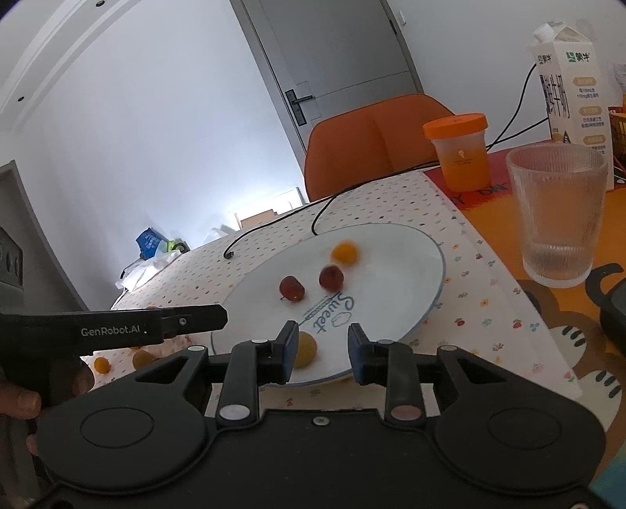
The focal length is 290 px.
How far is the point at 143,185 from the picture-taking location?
1783mm

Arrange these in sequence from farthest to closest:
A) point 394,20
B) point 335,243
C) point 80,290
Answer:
point 80,290 > point 394,20 > point 335,243

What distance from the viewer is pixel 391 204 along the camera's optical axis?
17.42 inches

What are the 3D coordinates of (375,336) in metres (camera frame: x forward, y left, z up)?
(0.209, -0.040, -0.057)

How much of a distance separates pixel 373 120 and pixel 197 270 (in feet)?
2.012

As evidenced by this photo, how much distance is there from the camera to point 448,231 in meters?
0.299

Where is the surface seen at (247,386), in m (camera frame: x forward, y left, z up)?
(0.067, 0.019, -0.032)

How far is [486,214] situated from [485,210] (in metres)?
0.010

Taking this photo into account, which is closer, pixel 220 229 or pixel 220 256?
pixel 220 256

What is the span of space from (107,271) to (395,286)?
273.2 cm

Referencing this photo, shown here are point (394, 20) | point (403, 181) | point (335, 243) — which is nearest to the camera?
point (335, 243)

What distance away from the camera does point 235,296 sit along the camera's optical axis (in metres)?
0.287

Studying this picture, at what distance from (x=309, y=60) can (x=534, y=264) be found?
68.17 inches

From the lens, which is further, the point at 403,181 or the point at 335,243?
the point at 403,181

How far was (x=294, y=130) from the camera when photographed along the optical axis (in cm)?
164.5

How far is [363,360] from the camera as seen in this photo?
0.094 meters

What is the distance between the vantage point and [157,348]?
298 mm

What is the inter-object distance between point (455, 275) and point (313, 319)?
0.132 meters

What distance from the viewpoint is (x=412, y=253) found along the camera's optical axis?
249 mm

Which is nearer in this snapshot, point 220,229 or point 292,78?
point 292,78

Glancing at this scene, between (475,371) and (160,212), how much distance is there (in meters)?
2.217

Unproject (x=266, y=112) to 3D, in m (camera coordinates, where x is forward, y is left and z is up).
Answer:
(1.593, 0.334, 0.882)

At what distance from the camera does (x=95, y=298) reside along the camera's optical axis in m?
2.265
